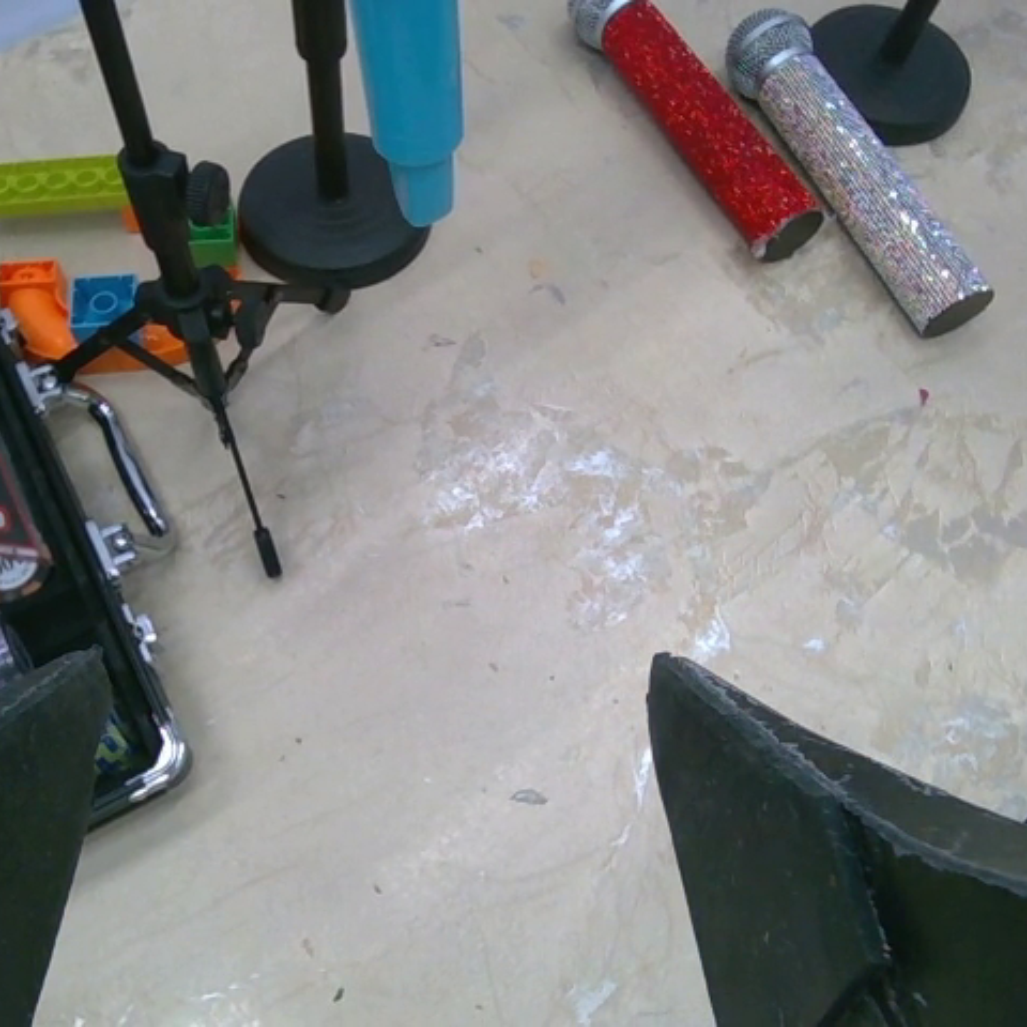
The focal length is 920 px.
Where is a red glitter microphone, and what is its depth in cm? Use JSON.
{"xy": [749, 180], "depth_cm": 50.7}
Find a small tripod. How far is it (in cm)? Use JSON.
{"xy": [195, 300], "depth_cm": 37.6}
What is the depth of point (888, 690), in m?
0.409
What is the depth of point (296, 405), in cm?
46.9
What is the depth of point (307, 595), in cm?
42.3
